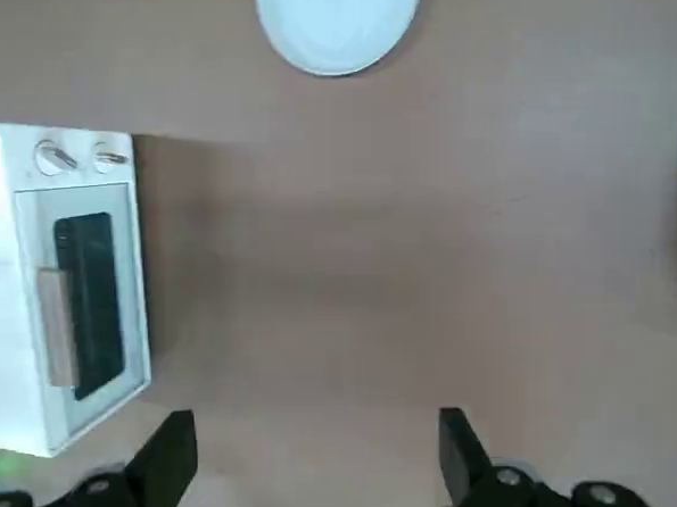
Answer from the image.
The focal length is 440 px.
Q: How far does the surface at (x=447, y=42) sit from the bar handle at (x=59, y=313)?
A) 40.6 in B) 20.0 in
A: B
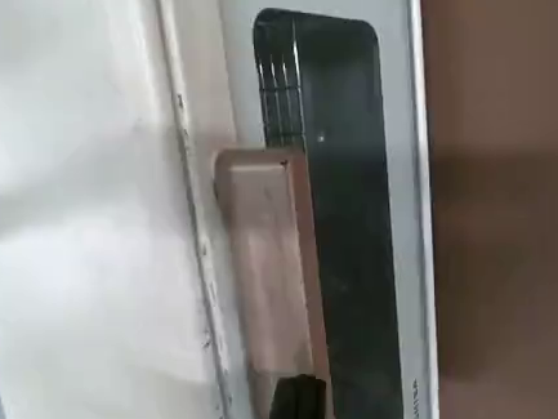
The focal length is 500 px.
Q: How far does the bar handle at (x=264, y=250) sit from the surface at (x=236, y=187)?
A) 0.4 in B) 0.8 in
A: B
